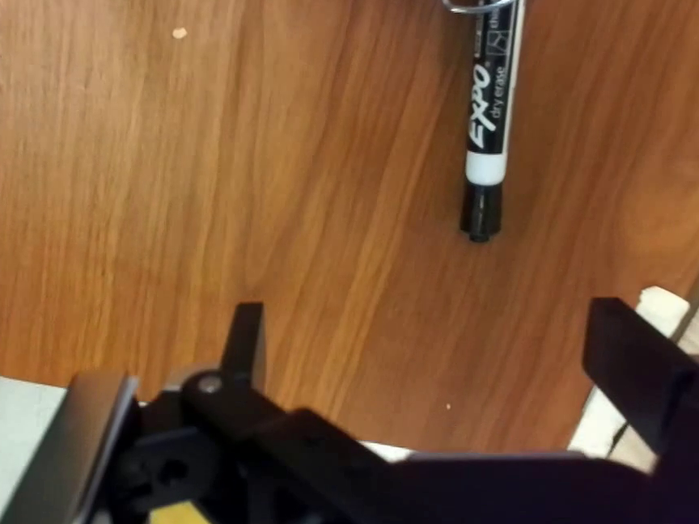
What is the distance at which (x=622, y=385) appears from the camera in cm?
14.8

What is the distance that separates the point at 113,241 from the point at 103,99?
0.064 metres

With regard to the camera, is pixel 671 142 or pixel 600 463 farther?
pixel 671 142

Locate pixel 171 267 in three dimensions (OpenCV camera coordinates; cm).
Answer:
(-8.4, 0.2, 27.6)

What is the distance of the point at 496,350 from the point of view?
0.305 metres

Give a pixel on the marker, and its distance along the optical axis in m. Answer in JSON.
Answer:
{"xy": [489, 99], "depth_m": 0.240}

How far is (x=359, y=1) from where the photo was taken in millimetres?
234

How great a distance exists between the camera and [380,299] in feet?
0.950

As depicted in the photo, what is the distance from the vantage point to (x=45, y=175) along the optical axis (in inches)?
10.05

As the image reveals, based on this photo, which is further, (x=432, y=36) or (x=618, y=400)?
(x=432, y=36)

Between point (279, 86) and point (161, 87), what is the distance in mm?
49

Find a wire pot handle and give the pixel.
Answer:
[489,8]

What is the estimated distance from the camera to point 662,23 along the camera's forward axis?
0.244 meters

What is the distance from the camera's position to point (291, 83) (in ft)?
0.804

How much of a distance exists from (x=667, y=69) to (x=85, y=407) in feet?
0.839

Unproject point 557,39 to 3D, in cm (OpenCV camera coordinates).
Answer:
(8.5, -9.1, 24.4)

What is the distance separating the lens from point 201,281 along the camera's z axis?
11.01 inches

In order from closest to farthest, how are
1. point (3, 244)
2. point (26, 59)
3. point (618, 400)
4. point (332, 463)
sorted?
point (332, 463) → point (618, 400) → point (26, 59) → point (3, 244)

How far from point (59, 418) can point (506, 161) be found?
0.213m
